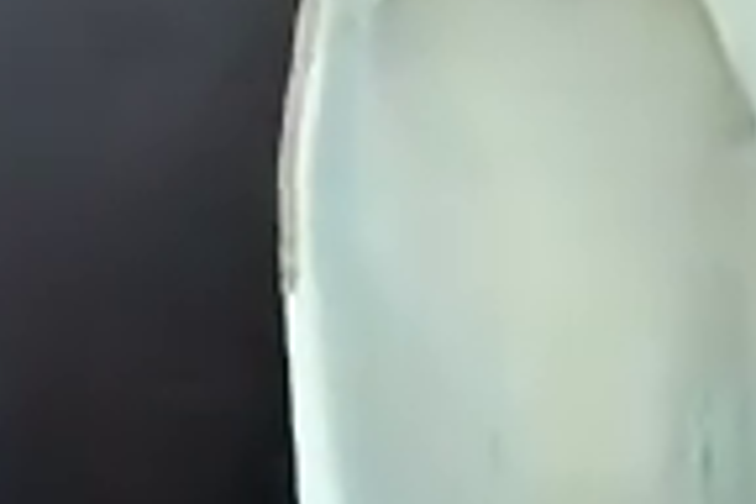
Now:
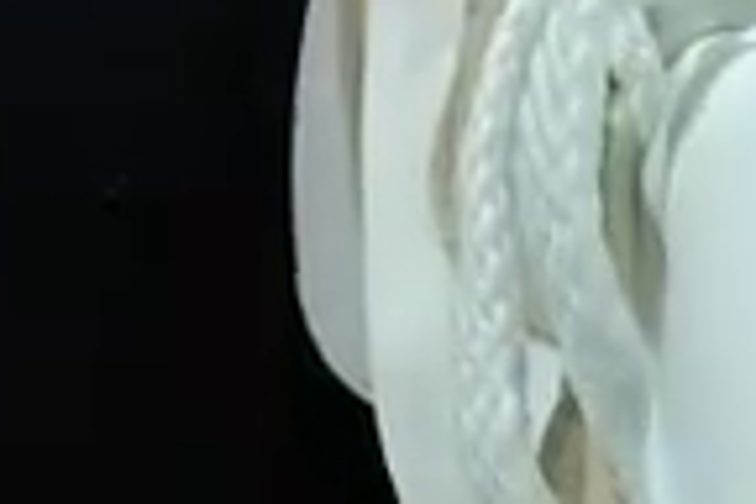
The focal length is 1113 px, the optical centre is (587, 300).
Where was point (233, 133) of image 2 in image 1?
out of view
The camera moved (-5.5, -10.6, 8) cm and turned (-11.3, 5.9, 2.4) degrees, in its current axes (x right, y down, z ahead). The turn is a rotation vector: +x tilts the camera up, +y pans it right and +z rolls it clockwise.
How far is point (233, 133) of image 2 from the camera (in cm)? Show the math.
Match in image 1: out of view, so can't triangulate
Estimated depth ≈ 17.0 cm
